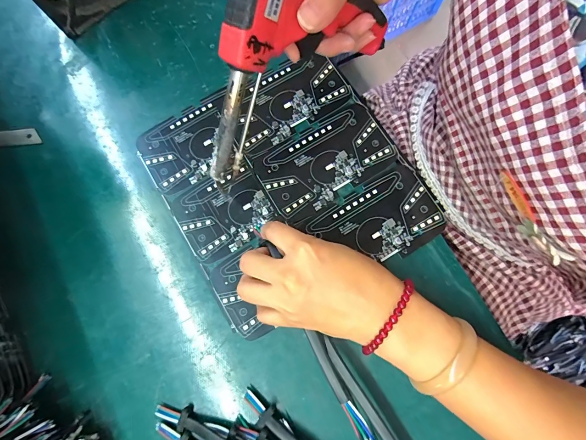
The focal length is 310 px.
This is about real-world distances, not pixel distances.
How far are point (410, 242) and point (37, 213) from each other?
1.194 ft

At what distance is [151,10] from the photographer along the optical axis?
34.7 cm

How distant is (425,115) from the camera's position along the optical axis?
15.26 inches

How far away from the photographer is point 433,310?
21.8 centimetres

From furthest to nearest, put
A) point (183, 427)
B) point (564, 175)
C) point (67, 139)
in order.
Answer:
point (67, 139), point (183, 427), point (564, 175)

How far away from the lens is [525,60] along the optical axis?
0.18 m

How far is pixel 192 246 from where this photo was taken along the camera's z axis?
0.968 ft

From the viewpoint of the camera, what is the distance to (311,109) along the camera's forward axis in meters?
0.32

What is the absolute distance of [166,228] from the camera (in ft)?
0.98

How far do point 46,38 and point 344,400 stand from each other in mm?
480

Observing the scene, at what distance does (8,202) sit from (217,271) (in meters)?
0.23

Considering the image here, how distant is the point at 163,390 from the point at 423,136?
0.38m

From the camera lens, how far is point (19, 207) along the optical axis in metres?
0.31

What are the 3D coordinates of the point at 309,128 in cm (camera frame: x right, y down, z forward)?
(1.7, -9.3, 31.5)

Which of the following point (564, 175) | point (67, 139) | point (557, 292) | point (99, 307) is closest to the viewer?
point (564, 175)

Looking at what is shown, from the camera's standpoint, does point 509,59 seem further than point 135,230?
No

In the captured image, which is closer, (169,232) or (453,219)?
(169,232)

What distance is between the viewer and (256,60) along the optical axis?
0.21 metres

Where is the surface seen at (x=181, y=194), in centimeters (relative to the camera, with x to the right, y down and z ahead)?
(-11.0, -2.6, 30.6)

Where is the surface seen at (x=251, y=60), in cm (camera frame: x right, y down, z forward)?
(-2.7, -10.5, 20.3)

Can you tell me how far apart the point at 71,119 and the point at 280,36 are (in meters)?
0.26

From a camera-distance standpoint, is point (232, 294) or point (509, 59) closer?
point (509, 59)

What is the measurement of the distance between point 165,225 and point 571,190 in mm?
313
